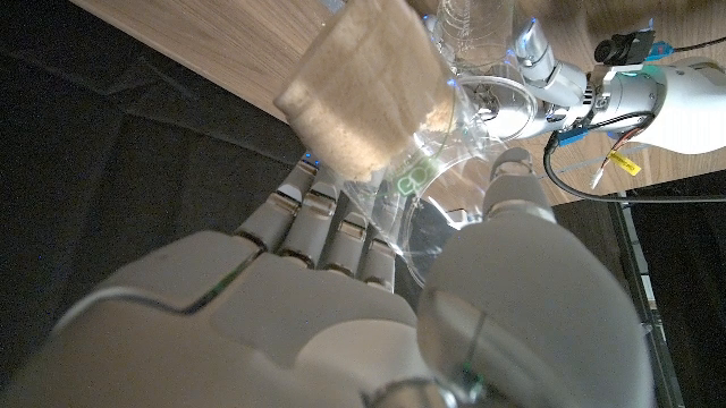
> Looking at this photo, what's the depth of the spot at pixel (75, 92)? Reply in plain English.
Depth: 36.5 cm.
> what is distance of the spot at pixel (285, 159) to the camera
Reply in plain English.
Roughly 54.4 cm.
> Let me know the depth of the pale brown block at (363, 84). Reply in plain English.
The depth is 8.8 cm.
